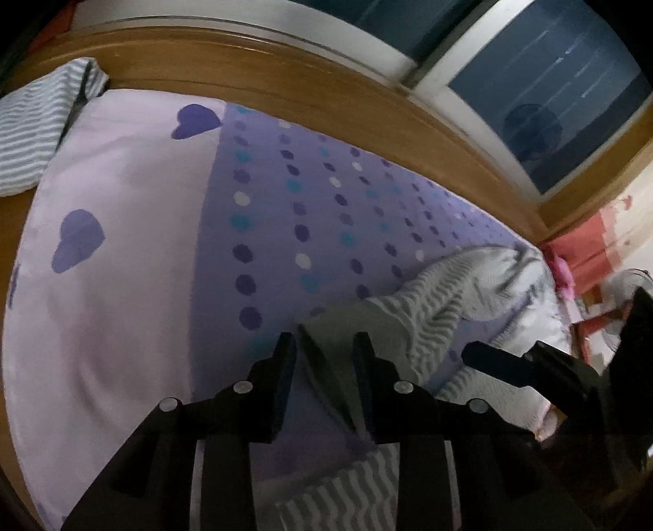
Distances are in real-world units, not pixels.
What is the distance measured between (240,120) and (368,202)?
133 millimetres

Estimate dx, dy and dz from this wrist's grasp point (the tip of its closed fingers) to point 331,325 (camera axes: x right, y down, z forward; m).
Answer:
(0.003, -0.007, 0.008)

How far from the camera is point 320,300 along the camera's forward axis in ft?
0.486

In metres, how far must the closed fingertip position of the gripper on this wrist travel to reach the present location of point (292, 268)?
0.048

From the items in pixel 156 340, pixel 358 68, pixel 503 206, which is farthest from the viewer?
pixel 503 206

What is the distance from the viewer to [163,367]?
91mm

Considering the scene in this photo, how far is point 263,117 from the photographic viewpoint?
0.184 meters

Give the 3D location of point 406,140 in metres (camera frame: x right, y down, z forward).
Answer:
(0.094, -0.161, 0.256)

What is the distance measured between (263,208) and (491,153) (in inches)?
20.31

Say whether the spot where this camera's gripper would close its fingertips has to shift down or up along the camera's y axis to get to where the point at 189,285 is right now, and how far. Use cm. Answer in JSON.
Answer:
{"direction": "up", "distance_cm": 3.0}

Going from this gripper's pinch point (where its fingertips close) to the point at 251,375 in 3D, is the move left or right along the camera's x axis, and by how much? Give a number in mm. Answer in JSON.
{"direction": "left", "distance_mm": 28}

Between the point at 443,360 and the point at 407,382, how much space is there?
0.410 feet

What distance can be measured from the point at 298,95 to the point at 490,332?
317 mm

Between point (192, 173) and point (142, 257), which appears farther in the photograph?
point (192, 173)

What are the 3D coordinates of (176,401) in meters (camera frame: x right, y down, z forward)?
(-0.051, 0.042, 0.065)

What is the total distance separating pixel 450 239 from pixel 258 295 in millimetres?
232

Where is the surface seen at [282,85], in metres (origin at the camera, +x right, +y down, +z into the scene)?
(-0.040, -0.170, 0.173)

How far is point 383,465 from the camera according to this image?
0.113 metres

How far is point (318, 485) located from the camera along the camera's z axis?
96 millimetres

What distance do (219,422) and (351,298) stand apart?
11.4 cm

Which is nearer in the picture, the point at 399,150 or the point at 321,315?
the point at 321,315

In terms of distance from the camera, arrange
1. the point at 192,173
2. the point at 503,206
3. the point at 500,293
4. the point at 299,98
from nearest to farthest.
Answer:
the point at 192,173 < the point at 299,98 < the point at 500,293 < the point at 503,206

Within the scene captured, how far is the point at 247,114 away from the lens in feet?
0.571

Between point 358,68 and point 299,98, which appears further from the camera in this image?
point 358,68

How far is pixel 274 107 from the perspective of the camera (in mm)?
191

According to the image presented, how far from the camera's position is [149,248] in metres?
0.108

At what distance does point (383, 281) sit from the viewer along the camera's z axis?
0.182 m
